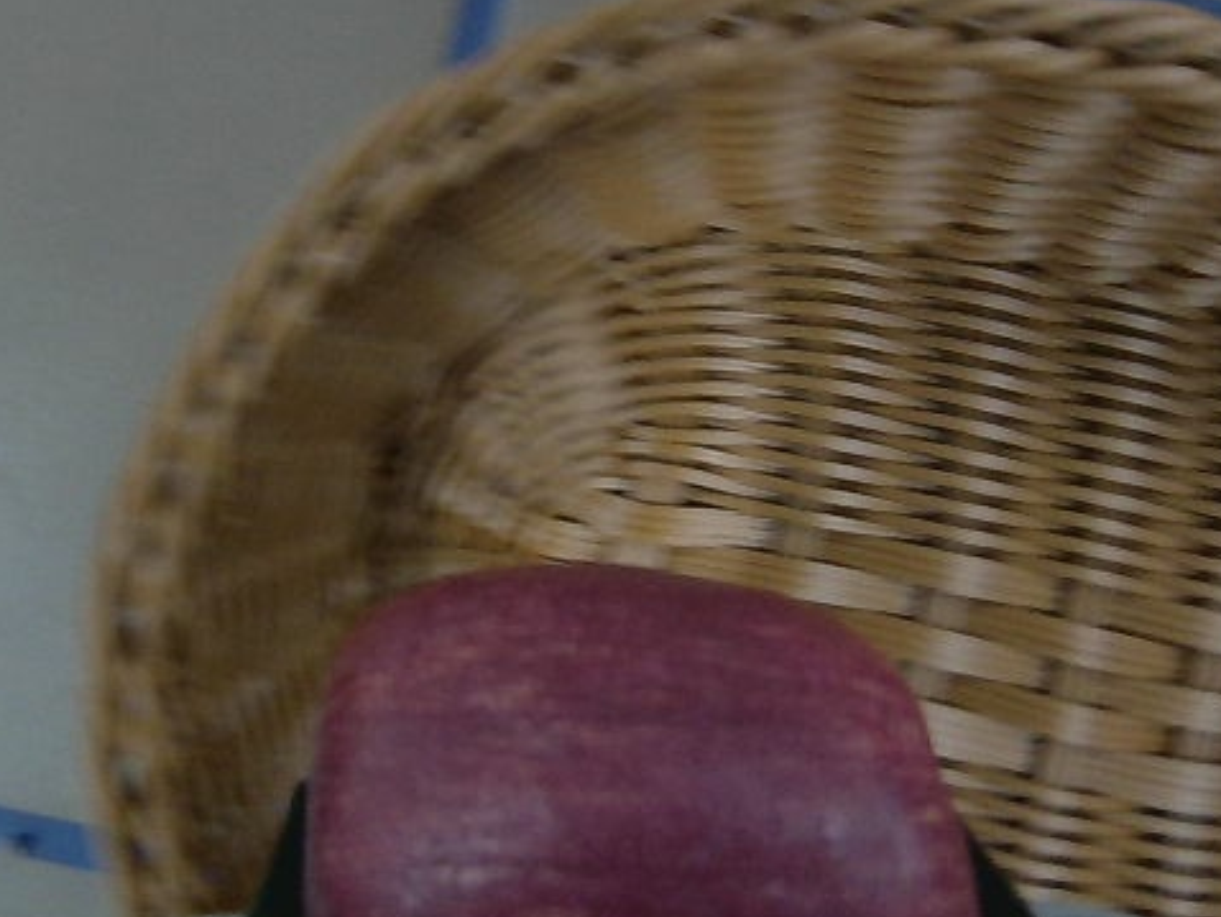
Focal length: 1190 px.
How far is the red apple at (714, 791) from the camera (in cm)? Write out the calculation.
True span ~ 6.8 cm
Edge pixels: (310, 791), (943, 791)
Apparent span = 943 - 310 = 633 px
Depth = focal length * true span / apparent span = 1190 * 6.8 / 633 = 12.8 cm
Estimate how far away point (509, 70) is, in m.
0.203
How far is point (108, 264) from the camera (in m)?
0.267
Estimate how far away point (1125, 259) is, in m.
0.245
